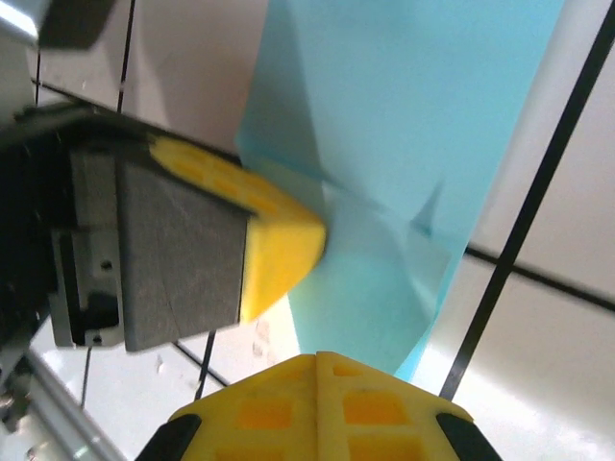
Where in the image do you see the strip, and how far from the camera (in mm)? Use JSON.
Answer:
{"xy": [404, 106], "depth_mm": 118}

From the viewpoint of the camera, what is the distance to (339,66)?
0.129 m

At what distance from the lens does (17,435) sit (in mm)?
313

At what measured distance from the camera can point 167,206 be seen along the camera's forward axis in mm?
94

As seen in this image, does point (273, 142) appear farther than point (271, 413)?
Yes

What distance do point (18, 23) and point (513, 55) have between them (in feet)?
0.384

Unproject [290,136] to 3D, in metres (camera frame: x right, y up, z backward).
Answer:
(-0.006, 0.037, -0.143)

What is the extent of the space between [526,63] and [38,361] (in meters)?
0.355

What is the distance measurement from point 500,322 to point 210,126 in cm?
13.4

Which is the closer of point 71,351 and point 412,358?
point 412,358

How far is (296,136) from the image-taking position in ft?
0.463

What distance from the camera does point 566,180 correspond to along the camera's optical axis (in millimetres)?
96

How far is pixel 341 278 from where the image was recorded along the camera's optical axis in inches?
5.35

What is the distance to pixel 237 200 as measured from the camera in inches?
4.19

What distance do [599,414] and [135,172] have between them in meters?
0.131

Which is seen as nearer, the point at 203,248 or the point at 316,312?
the point at 203,248

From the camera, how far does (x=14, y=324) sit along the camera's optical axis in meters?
0.086

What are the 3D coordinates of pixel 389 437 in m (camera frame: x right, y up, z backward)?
(0.013, -0.031, -0.058)
